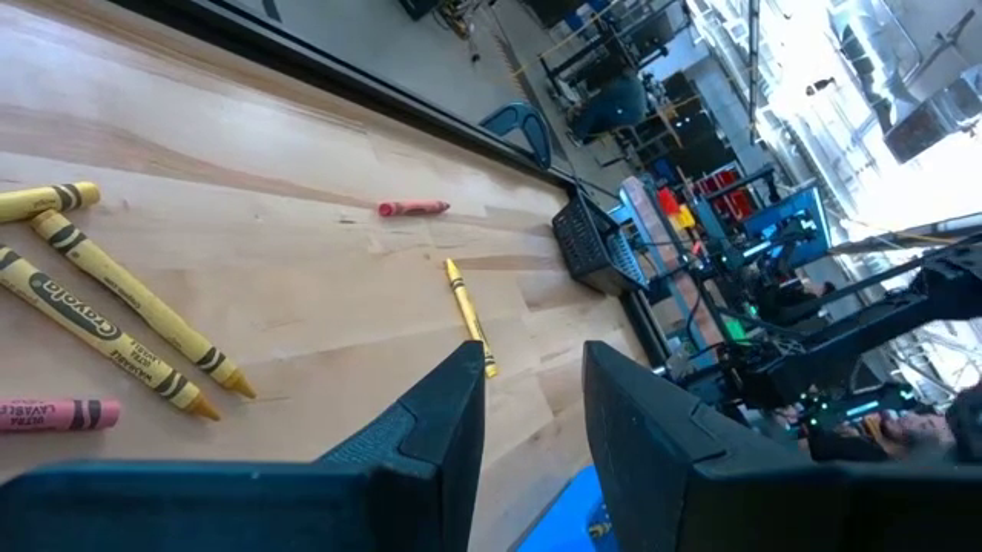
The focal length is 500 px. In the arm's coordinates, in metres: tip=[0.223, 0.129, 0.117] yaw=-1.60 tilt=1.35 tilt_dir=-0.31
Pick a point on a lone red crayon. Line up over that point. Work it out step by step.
Lone red crayon: pixel (413, 207)
Where the gripper would land: (206, 529)
Gap right in the picture ≈ 0.043 m
Gap up in the picture ≈ 0.243 m
Picture right, in the arm's axes = (cos(yaw), sin(yaw)) = (cos(-1.60), sin(-1.60)) = (-0.029, -1.000)
Picture up, in the arm's axes = (-sin(yaw), cos(yaw)) = (1.000, -0.029)
Move = gap right * picture right + gap up * picture up = 0.043 * (-0.029, -1.000) + 0.243 * (1.000, -0.029) = (0.242, -0.050) m
Target = tip + move = (0.223, 0.129) + (0.242, -0.050) = (0.465, 0.079) m
Length of the move = sqrt(0.242^2 + (-0.050)^2) = 0.247 m
Lined up before the move (within 0.02 m)? 0.247 >= 0.02, so no
